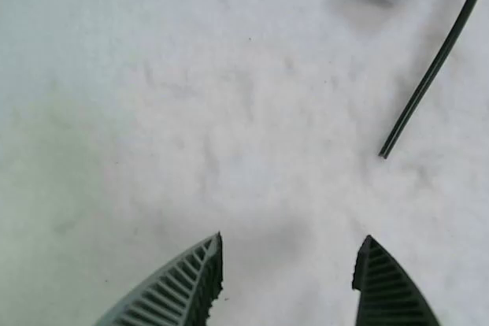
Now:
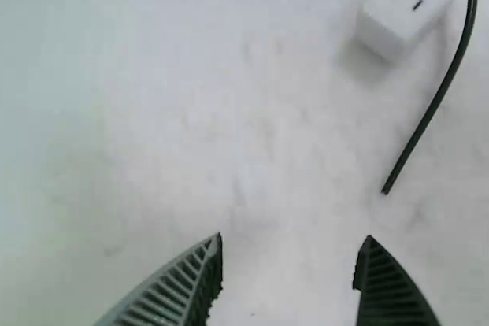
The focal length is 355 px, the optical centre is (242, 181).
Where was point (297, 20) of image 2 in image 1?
out of view
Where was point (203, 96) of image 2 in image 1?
[173, 48]
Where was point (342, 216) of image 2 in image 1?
[334, 184]
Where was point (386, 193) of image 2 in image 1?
[385, 156]
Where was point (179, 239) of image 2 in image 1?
[148, 214]
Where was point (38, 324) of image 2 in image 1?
out of view
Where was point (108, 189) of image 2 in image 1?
[66, 159]
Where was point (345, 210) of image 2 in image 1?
[337, 177]
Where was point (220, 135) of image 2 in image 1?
[193, 93]
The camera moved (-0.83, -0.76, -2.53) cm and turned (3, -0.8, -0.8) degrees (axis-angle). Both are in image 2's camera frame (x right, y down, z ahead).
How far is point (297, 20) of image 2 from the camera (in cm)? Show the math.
In image 1: out of view, so can't triangulate
Depth ≈ 19.9 cm
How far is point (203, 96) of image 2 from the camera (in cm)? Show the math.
In image 1: (173, 48)
Lens distortion: small
Corrected for the turn = (173, 48) rotated by (-3, 0.8, 0.8) degrees = (181, 68)
Disparity in y = 68 - 96 = -28 px
Pixels from centre = 68 - 181 = -113 px
Depth = (focal length × move down - pixels from centre × move ahead) / disparity = (355 × (-0.76) - (-113) × (-2.53)) / (-28) = (-269.8 - 285.89) / (-28) = -555.69 / (-28) = 19.8 cm
